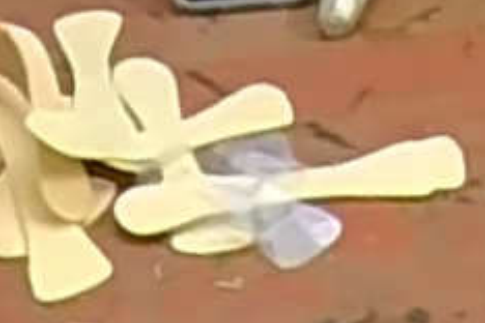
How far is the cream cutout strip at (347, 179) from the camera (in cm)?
65.4
